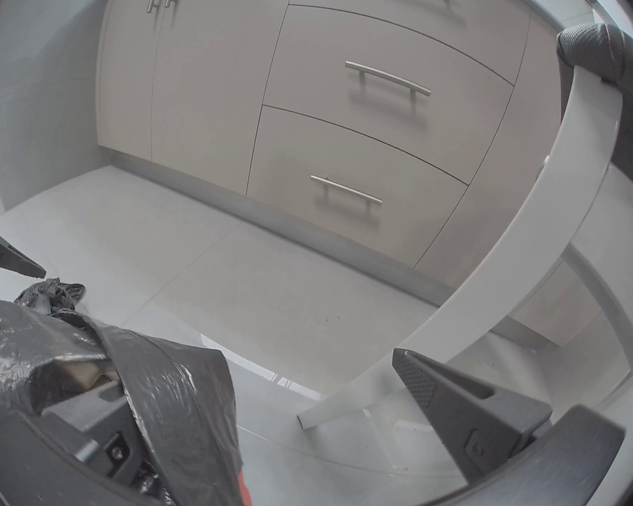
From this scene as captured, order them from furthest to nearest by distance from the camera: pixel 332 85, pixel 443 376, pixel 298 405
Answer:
pixel 332 85 > pixel 298 405 > pixel 443 376

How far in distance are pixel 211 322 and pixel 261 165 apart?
35.4cm

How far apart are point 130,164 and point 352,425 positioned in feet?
3.673

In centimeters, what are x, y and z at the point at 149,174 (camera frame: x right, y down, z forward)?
(-64.7, -31.3, 60.6)

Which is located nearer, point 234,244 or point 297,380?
point 297,380

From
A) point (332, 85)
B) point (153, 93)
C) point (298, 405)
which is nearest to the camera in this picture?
point (298, 405)

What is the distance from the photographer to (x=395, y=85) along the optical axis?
29.2 centimetres

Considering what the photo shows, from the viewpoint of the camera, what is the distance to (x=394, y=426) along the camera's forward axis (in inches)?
11.15

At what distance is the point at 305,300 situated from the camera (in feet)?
1.460

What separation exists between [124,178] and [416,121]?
0.973 meters

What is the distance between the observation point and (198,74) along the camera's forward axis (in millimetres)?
334

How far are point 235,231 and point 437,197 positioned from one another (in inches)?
20.06

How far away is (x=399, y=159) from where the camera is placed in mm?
366

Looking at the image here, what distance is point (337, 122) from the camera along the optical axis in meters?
0.355

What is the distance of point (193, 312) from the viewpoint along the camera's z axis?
1.066ft

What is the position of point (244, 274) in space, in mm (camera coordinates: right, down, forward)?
(-160, 50, 440)

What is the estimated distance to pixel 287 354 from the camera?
334 mm

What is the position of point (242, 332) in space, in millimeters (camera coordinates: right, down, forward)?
(-130, 142, 335)

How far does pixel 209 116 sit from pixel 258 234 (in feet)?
1.123

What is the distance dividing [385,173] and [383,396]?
37.8cm

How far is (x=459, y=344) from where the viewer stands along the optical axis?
9.1 cm

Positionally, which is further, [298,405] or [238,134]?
[238,134]

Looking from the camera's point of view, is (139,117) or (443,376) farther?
(139,117)
